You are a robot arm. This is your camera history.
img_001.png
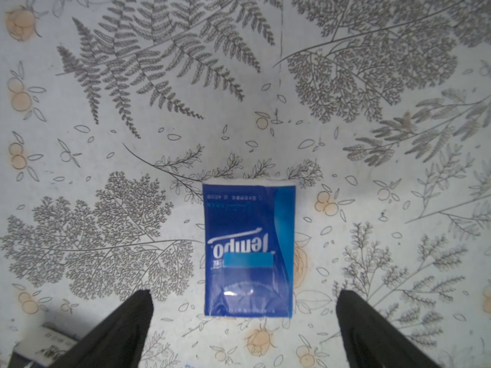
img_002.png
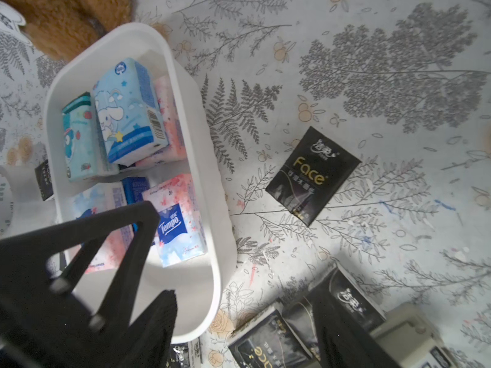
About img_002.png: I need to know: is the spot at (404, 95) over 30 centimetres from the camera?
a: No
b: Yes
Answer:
a
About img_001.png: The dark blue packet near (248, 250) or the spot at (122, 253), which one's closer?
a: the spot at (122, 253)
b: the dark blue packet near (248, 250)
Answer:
b
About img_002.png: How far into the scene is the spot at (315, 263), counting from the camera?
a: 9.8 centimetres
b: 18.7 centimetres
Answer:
b
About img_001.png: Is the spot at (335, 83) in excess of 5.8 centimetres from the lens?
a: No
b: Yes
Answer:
b
